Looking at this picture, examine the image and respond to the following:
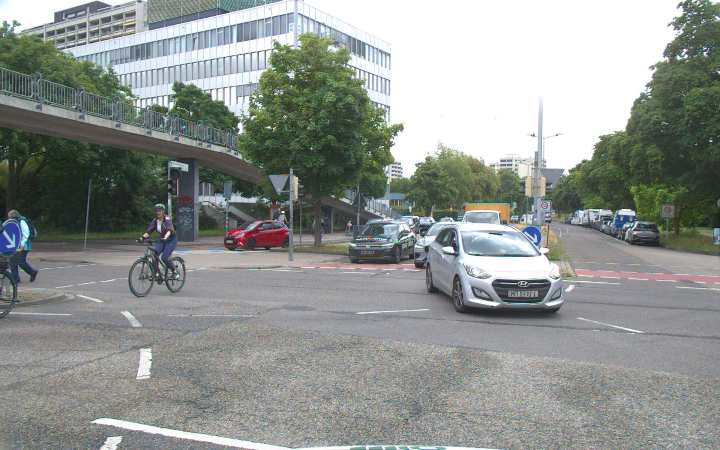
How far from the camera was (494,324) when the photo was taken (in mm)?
9140

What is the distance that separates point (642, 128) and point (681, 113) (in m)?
2.33

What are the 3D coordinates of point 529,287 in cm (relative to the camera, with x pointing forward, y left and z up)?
(983, -266, -102)

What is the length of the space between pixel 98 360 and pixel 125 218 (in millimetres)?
37471

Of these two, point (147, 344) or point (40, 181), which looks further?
point (40, 181)

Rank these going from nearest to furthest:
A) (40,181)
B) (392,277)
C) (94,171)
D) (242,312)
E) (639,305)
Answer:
1. (242,312)
2. (639,305)
3. (392,277)
4. (94,171)
5. (40,181)

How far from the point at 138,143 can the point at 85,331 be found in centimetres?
2362

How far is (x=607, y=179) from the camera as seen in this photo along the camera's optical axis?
224ft

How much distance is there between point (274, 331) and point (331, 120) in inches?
668

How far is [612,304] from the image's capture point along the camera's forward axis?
11608 mm

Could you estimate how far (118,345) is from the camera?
7.29 m

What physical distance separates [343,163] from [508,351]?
19106mm

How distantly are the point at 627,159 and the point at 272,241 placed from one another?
24.1 meters

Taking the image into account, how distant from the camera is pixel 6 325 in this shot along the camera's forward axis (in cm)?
863

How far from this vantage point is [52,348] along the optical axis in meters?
7.06

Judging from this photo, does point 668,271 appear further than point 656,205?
No

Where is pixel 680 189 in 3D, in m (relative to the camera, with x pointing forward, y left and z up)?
(44.86, -23.31, 2.24)

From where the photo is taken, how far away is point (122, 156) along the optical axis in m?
36.3

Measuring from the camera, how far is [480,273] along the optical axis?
32.4 ft

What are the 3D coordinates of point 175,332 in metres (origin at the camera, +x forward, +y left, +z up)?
(8.15, 2.57, -1.43)

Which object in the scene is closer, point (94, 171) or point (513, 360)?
point (513, 360)

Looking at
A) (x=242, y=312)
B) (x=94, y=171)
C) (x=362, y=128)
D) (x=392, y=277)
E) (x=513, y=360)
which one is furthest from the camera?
(x=94, y=171)

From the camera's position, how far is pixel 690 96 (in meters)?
34.0
